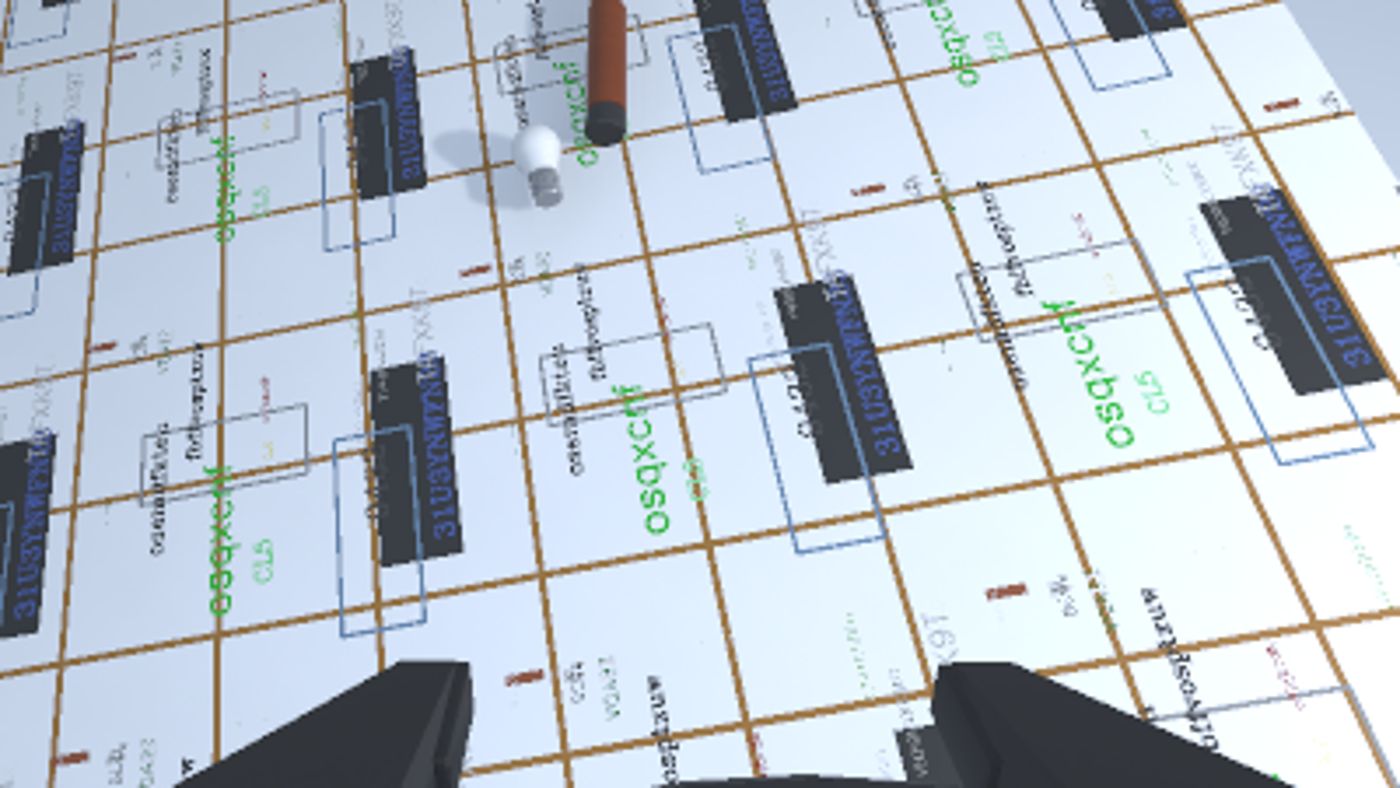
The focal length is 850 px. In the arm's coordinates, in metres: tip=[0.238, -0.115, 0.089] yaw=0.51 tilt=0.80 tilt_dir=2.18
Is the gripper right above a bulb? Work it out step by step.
Bulb: pixel (540, 162)
Spot straight below the gripper: (706, 721)
Offset right in the picture ≈ -0.057 m
Offset up in the picture ≈ 0.209 m
Picture right, in the arm's axes = (cos(yaw), sin(yaw)) = (cos(0.51), sin(0.51)) = (0.873, 0.488)
Picture up, in the arm's axes = (-sin(yaw), cos(yaw)) = (-0.488, 0.873)
Move = offset right × picture right + offset up × picture up = -0.057 × (0.873, 0.488) + 0.209 × (-0.488, 0.873) = (-0.152, 0.155) m
Goal = tip + move = (0.238, -0.115) + (-0.152, 0.155) = (0.086, 0.040) m
Length of the move = √((-0.152)² + 0.155²) = 0.217 m
Lined up (within 0.02 m)? 0.217 ≥ 0.02, so no
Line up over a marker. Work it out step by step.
Marker: pixel (607, 61)
Spot straight below the gripper: (706, 721)
Offset right in the picture ≈ -0.031 m
Offset up in the picture ≈ 0.258 m
Picture right, in the arm's axes = (cos(yaw), sin(yaw)) = (cos(0.51), sin(0.51)) = (0.873, 0.488)
Picture up, in the arm's axes = (-sin(yaw), cos(yaw)) = (-0.488, 0.873)
Move = offset right × picture right + offset up × picture up = -0.031 × (0.873, 0.488) + 0.258 × (-0.488, 0.873) = (-0.153, 0.210) m
Goal = tip + move = (0.238, -0.115) + (-0.153, 0.210) = (0.085, 0.095) m
Length of the move = √((-0.153)² + 0.210²) = 0.260 m
Lined up before moving (within 0.02 m)? 0.260 ≥ 0.02, so no
